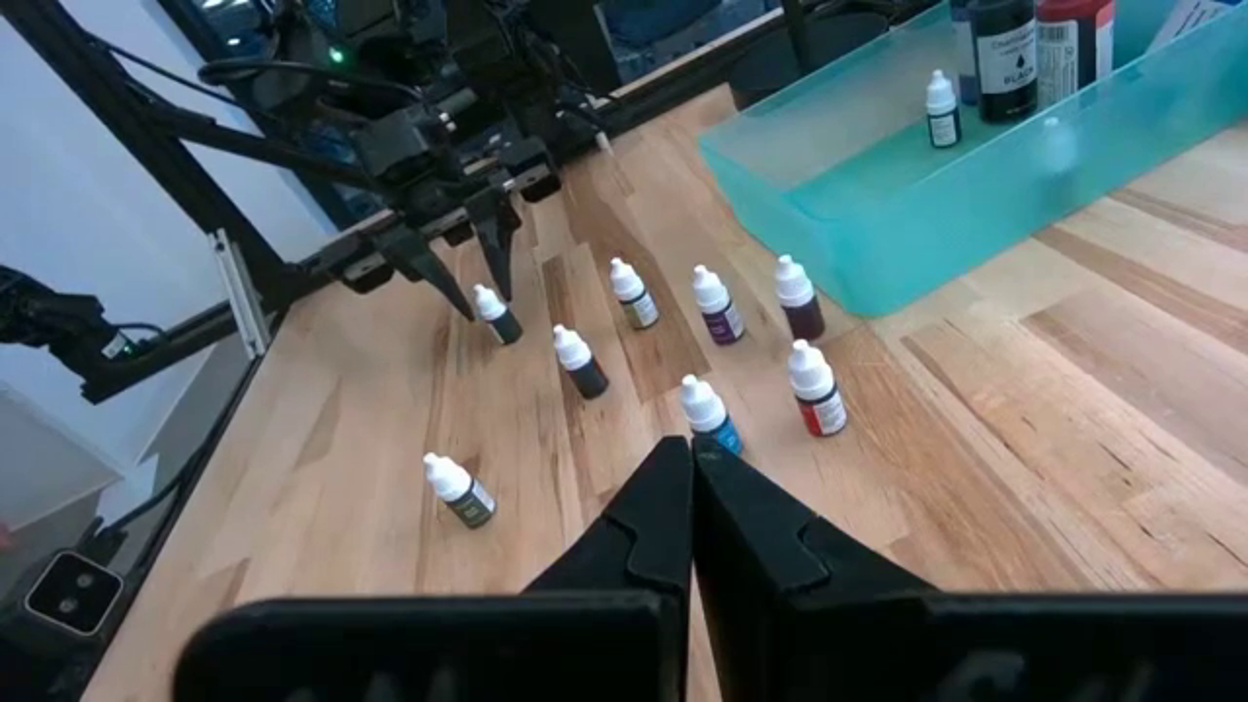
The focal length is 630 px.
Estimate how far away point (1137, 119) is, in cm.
31.3
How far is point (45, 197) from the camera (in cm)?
204.3
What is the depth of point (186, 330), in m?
0.71
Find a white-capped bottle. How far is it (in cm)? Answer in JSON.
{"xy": [812, 379], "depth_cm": 26.9}
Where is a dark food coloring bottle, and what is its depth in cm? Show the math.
Position in the image: (578, 361)
Opposite edges: (557, 326), (598, 394)
Size in pixels = sqrt((598 - 557)^2 + (394 - 326)^2) = 79 px
Physical size: about 4.7 cm
Depth = focal length * physical size / size in pixels = 630 * 4.7 / 79 = 37.5 cm
